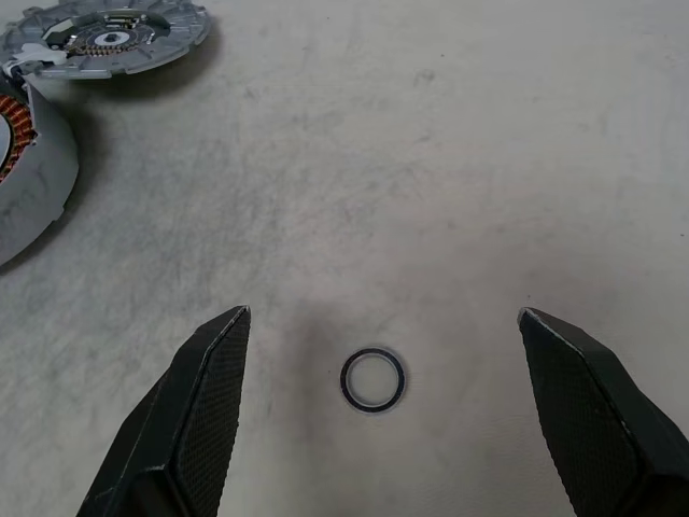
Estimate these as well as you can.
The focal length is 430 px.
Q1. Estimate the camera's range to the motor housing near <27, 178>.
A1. 0.142 m.

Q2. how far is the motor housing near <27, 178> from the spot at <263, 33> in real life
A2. 0.134 m.

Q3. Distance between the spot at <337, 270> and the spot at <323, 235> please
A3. 0.015 m.

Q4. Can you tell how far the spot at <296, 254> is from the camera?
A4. 0.151 m.

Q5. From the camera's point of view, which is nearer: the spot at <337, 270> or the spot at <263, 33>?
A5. The spot at <337, 270>.

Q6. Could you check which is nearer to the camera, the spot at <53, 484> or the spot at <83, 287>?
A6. The spot at <53, 484>.

